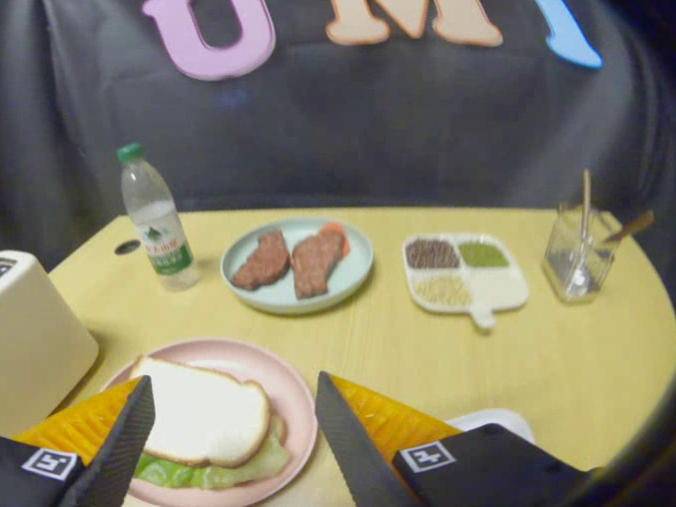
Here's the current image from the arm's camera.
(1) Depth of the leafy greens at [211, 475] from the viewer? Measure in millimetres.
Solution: About 181 mm
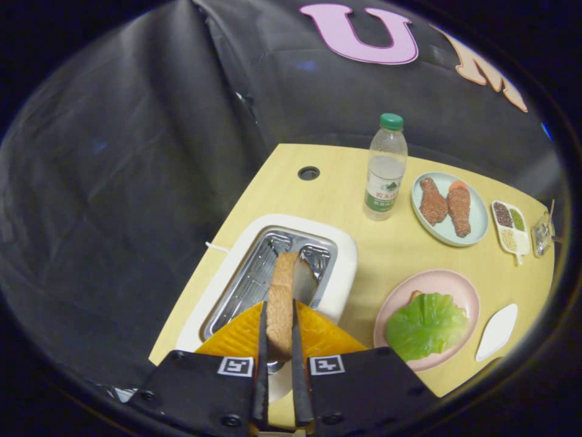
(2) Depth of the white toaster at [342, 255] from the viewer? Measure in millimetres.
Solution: About 169 mm
